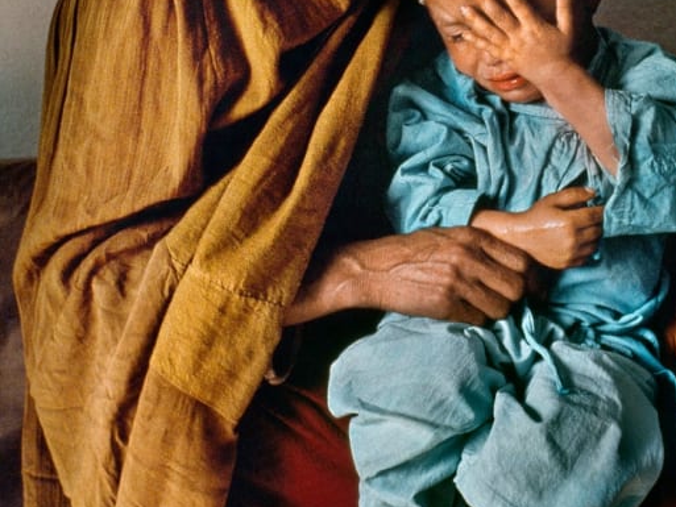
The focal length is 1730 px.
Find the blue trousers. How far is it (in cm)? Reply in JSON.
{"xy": [492, 441], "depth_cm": 145.2}
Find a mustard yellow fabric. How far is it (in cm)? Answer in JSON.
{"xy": [200, 120], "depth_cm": 152.9}
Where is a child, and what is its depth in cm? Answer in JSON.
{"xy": [567, 345], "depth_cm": 152.5}
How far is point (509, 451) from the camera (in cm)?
144.3
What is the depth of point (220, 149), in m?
1.546
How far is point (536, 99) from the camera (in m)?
1.558
